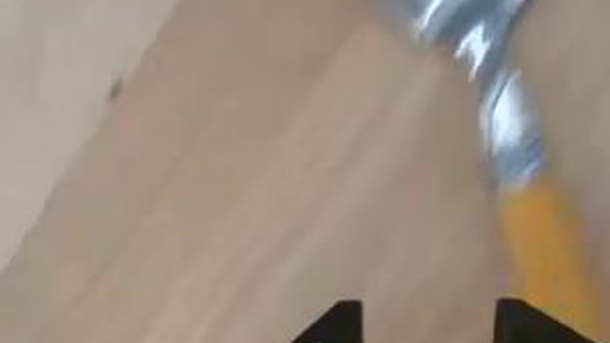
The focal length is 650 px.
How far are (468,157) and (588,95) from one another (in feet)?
0.10

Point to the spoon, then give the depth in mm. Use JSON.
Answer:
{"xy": [474, 27], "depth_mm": 156}

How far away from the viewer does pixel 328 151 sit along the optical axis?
6.52 inches

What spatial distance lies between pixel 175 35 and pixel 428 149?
7.9 cm

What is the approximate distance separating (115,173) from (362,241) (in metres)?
0.07

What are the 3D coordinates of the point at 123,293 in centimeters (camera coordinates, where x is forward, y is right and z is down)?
(18.1, -4.9, 3.4)

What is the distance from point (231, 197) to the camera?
0.569 feet

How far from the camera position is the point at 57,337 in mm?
187

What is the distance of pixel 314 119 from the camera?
0.17m

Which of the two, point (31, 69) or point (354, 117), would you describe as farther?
point (31, 69)

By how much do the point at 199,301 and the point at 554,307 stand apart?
0.09m

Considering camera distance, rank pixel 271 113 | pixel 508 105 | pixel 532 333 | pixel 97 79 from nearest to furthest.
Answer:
pixel 532 333, pixel 508 105, pixel 271 113, pixel 97 79

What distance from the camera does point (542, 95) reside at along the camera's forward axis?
0.15 m

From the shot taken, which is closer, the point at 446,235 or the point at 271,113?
the point at 446,235

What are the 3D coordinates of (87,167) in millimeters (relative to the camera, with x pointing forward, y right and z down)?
(192, -61, -1)

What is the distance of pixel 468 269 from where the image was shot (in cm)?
14.8

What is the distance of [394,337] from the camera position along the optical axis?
0.15 m

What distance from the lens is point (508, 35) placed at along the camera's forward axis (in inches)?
6.01
